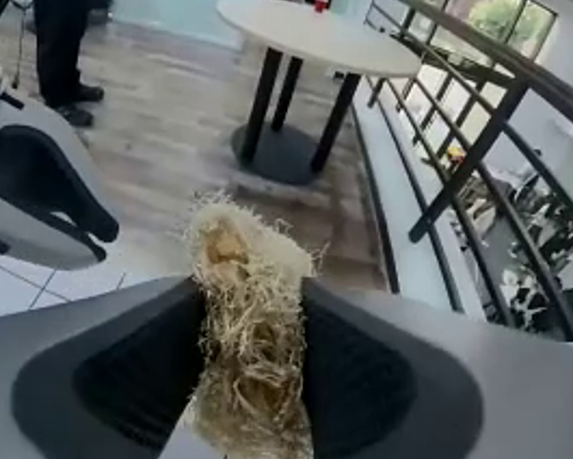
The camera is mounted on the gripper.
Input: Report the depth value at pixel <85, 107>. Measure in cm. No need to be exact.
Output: It's 159cm away.
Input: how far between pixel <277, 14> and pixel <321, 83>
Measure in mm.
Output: Just about 1436mm.
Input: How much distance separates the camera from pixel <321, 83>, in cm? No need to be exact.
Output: Estimated at 265cm.
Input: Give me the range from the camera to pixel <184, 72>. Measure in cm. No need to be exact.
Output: It's about 214cm away.
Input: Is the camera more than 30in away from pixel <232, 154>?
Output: yes
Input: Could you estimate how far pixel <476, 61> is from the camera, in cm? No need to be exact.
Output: It's 558cm away.
